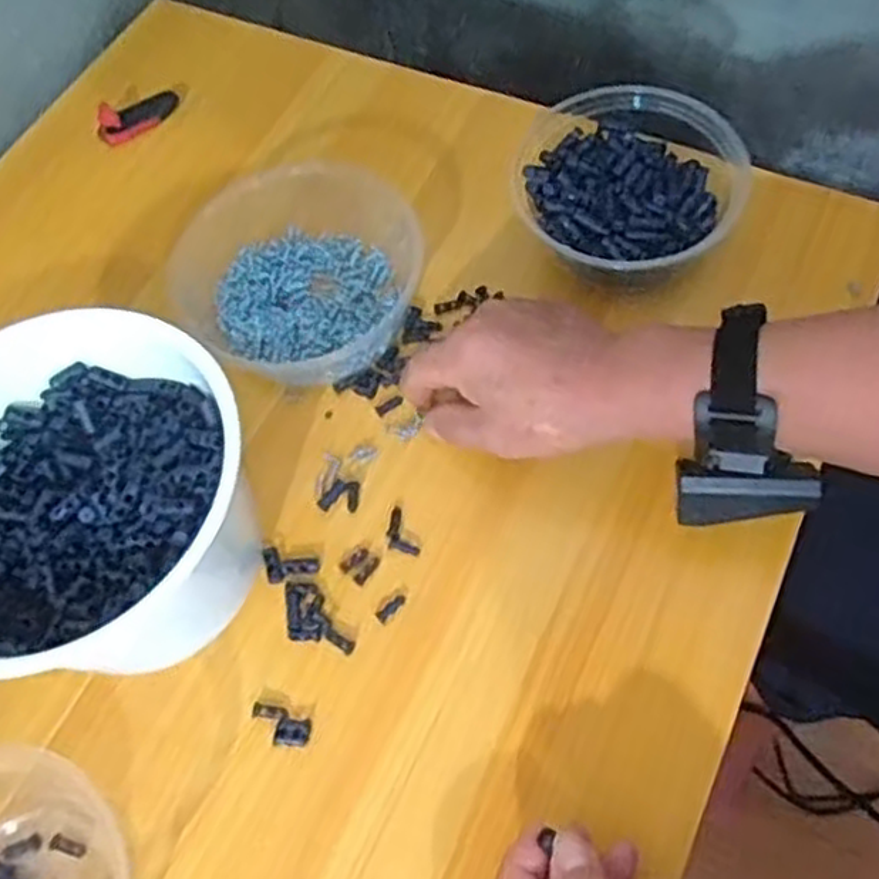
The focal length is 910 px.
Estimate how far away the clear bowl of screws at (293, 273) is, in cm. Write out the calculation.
Opposite edges: (165, 272), (422, 270)
Physical size ≈ 15.2 cm
Size in pixels = √((422 − 165)² + (272 − 270)²) = 257 px
Distance from the camera = focal length × physical size / size in pixels = 910 × 15.2 / 257 = 53.8 cm
